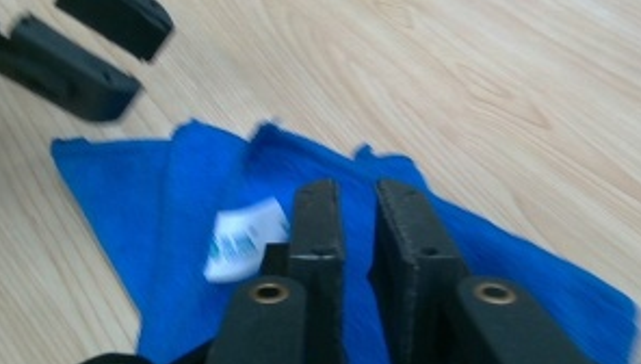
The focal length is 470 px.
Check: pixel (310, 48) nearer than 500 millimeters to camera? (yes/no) yes
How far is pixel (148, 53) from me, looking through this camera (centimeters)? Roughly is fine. The depth is 19 centimeters.
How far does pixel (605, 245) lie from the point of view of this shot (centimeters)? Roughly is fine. Maybe 21 centimeters.
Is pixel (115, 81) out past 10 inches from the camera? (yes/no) no
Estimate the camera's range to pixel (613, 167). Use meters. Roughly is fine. I'd say 0.23 meters.
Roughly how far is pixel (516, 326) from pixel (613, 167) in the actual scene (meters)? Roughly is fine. 0.21 meters or so.
